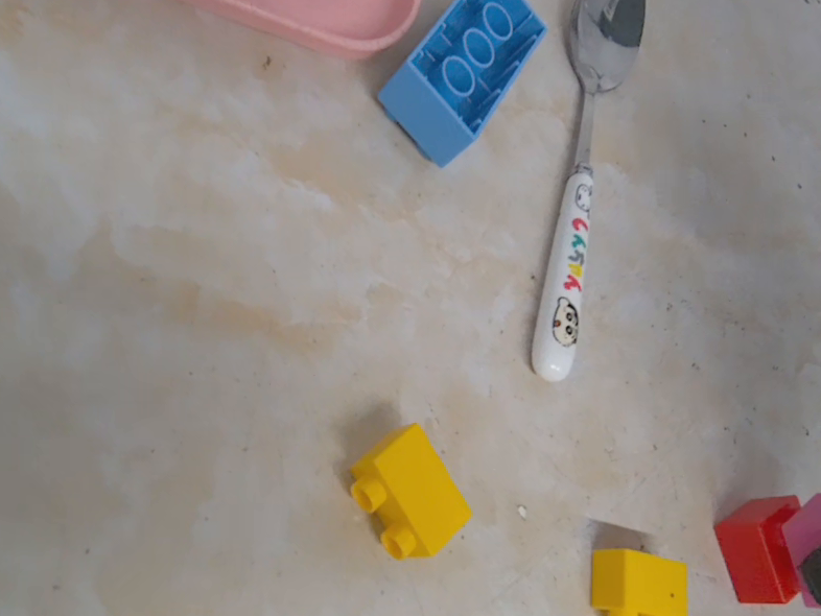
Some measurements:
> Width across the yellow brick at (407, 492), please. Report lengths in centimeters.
2.5 centimeters
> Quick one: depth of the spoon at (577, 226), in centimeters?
26.5 centimeters
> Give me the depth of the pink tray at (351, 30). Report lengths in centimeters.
23.6 centimeters
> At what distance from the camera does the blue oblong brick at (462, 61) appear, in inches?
9.1 inches
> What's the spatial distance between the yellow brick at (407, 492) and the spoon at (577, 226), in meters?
0.128 meters
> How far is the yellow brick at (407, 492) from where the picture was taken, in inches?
7.9 inches
